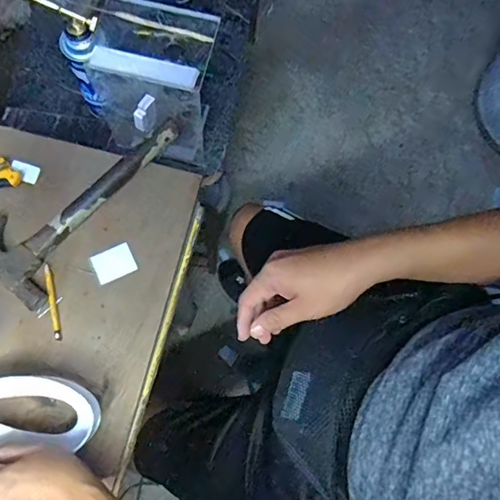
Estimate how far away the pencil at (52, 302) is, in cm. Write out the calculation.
Edge pixels: (47, 263), (59, 341)
Physical size across the line of sight ≈ 9.8 cm
Size in pixels = √((59 − 47)² + (341 − 263)²) = 79 px
Focal length ≈ 470 px
Depth = focal length × physical size ÷ size in pixels = 470 × 9.8 ÷ 79 = 58.3 cm
